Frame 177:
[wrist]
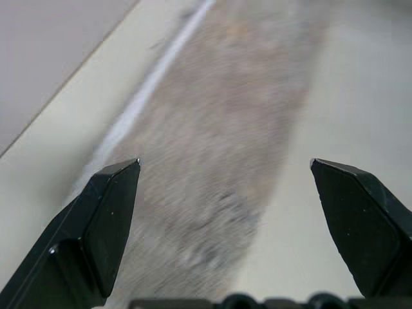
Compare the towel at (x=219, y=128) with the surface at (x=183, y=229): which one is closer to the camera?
The surface at (x=183, y=229) is in front.

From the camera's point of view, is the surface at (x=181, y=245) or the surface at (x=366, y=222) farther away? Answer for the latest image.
The surface at (x=181, y=245) is more distant.

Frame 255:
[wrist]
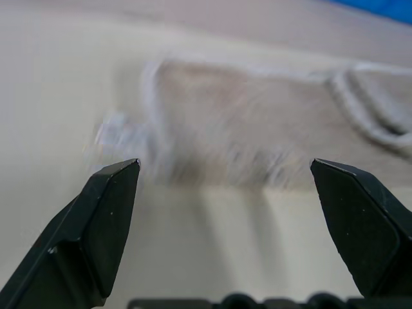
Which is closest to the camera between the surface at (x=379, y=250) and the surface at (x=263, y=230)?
It's the surface at (x=379, y=250).

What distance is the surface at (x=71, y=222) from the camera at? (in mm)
61 mm or so.

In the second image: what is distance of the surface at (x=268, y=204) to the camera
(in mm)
It's about 166 mm away.

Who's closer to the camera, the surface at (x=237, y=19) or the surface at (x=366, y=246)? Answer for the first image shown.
The surface at (x=366, y=246) is in front.

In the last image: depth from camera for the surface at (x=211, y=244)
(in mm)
Depth: 144 mm.

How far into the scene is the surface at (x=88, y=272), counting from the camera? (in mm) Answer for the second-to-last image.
I'd estimate 64 mm.

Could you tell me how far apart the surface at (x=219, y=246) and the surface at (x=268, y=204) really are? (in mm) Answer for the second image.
Somewhere around 44 mm.

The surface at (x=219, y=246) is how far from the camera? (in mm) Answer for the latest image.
Around 145 mm.

